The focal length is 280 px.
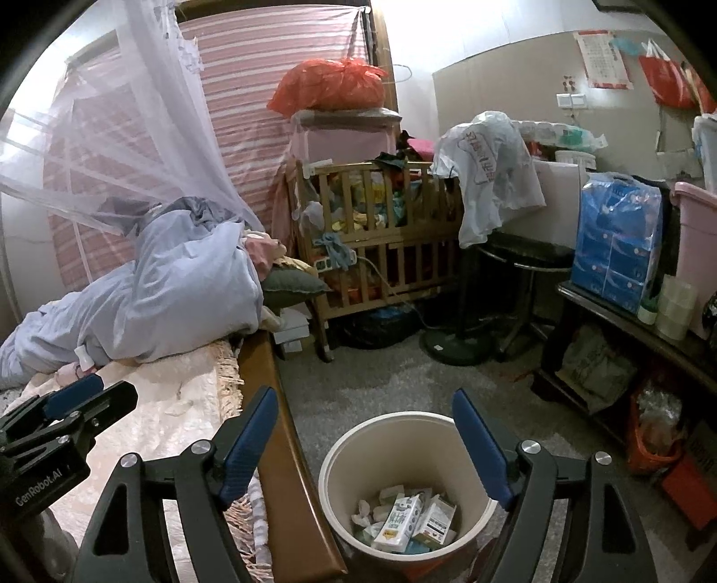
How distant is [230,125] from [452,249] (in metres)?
1.458

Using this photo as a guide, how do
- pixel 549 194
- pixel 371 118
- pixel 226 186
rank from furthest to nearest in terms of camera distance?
pixel 371 118 > pixel 549 194 > pixel 226 186

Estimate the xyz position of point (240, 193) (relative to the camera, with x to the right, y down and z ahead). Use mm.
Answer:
(-708, -733, 1401)

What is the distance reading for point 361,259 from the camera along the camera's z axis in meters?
1.110

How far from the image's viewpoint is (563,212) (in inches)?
30.42

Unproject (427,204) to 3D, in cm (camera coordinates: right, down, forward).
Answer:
(29.0, -49.4, 111.3)

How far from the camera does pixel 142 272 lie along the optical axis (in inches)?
17.15

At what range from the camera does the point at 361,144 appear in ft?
3.798

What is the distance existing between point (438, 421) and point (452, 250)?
100.1cm

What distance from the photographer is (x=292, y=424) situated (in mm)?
371

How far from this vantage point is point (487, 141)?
721 millimetres

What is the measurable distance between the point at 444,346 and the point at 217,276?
38.85 inches

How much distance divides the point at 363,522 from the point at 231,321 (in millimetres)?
466

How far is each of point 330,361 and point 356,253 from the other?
0.491m

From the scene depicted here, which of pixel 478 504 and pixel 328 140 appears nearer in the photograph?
pixel 478 504

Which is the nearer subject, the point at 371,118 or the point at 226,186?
the point at 226,186

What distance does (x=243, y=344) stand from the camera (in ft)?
1.800

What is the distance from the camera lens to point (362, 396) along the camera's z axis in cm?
102.5

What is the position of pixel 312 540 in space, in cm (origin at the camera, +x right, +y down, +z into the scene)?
(-4.7, 21.6, 20.1)

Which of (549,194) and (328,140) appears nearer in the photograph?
(549,194)

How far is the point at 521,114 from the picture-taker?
103.3 centimetres

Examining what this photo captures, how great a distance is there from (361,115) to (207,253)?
102.1 centimetres

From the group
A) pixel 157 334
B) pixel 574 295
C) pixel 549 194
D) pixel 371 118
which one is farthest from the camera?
pixel 371 118
